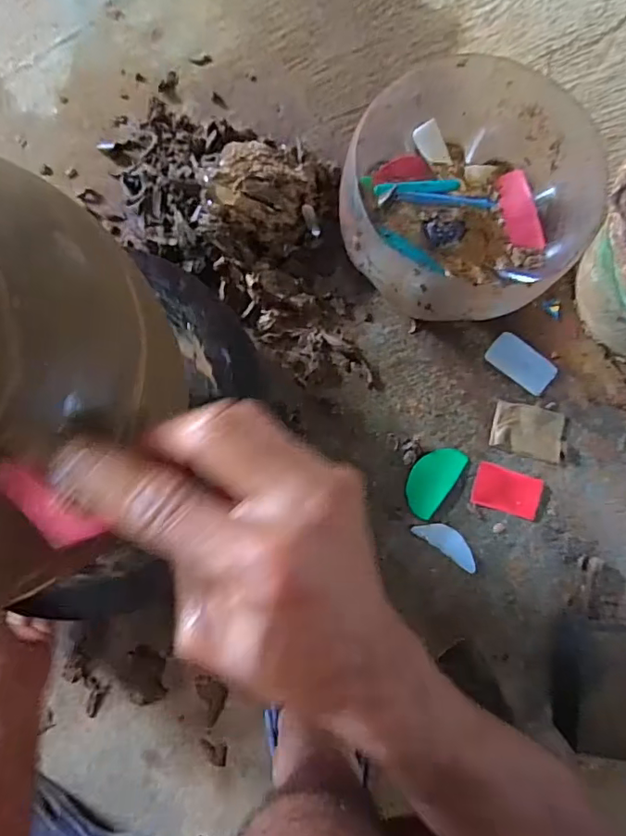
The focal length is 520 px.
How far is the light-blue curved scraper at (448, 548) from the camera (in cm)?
56.8
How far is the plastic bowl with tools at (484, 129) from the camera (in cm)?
55.8
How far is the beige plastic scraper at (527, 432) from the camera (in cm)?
58.3
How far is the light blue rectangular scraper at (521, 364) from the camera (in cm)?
59.2
